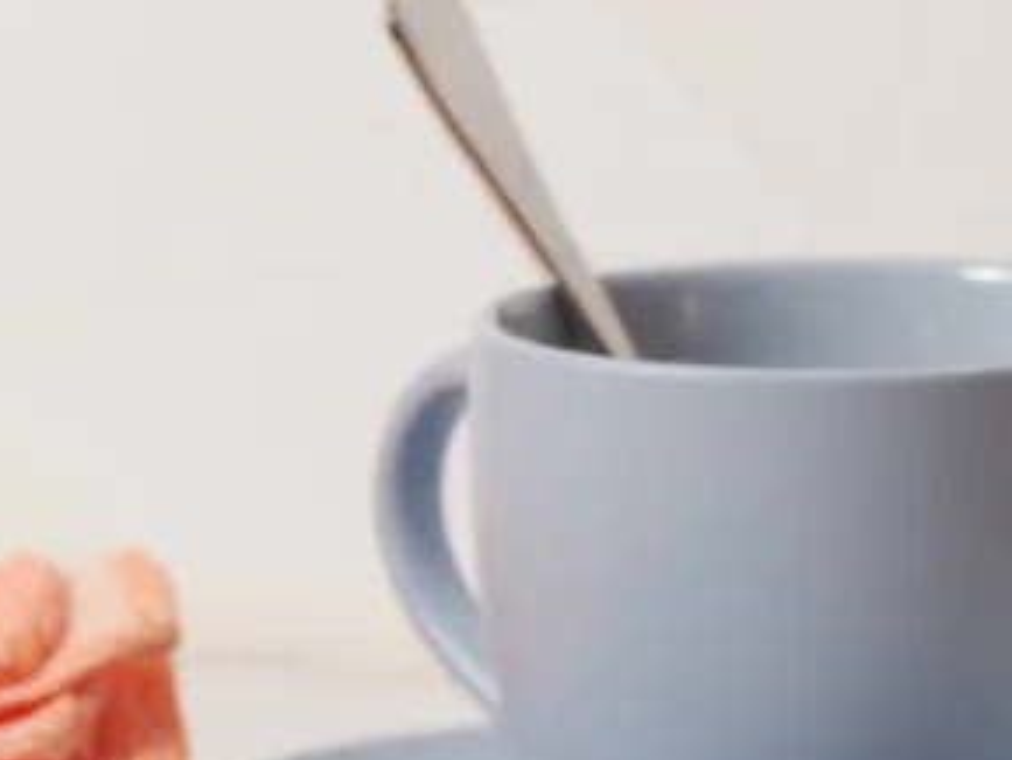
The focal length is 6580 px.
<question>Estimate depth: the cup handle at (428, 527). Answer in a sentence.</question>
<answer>The depth is 88.0 cm.</answer>
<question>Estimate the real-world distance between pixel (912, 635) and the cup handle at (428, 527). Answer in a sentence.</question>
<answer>My estimate is 10.0 cm.</answer>
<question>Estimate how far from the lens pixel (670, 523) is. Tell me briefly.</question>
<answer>Maybe 80.0 cm.</answer>
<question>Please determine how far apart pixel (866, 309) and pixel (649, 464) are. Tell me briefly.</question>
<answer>Roughly 8.0 cm.</answer>
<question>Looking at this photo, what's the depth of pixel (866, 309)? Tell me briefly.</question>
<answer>86.7 cm or so.</answer>
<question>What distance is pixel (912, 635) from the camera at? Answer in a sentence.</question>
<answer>That's 79.6 cm.</answer>
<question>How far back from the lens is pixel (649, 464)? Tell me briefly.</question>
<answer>Close to 79.9 cm.</answer>
